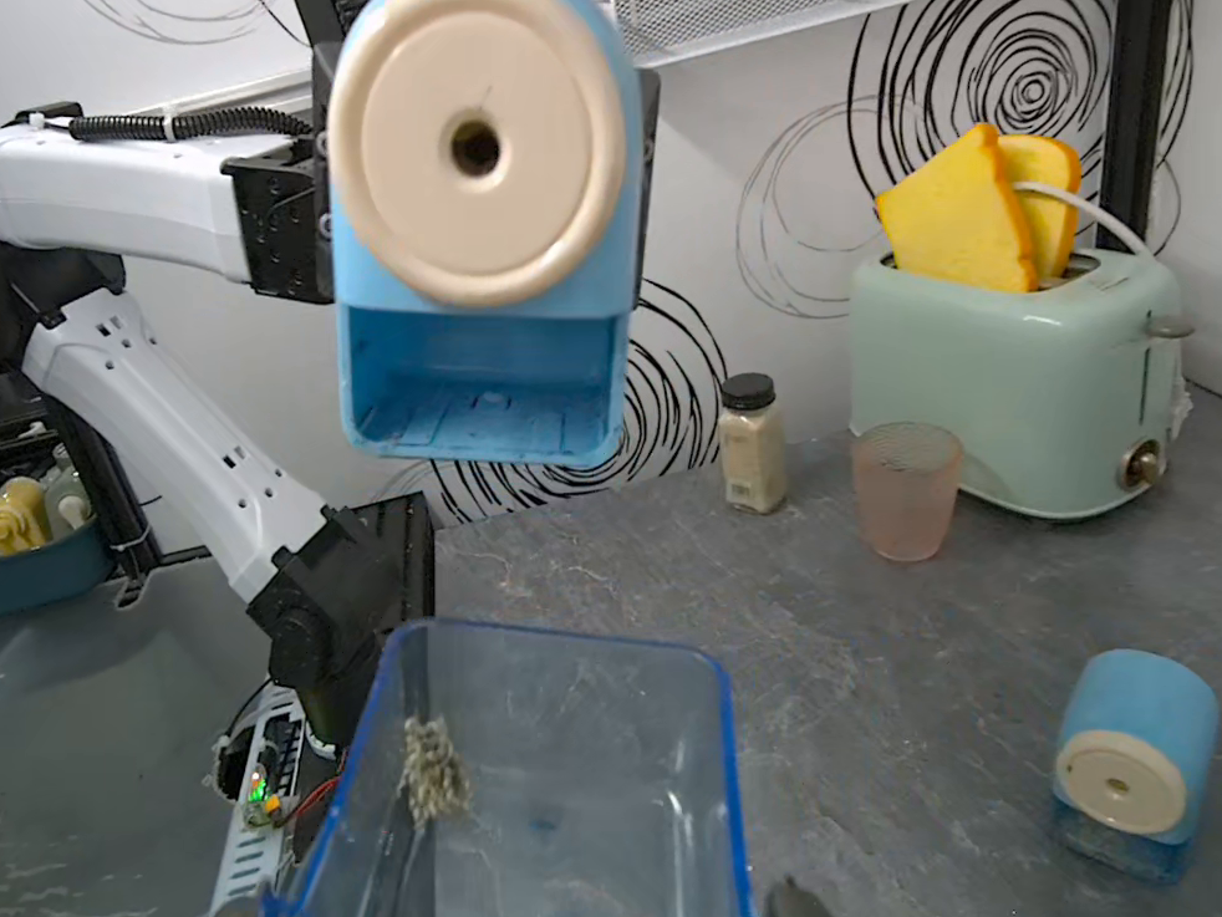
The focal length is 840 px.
Relative to the camera, the blue sharpener seen at column 1136, row 734 sits at a depth of 372 mm.
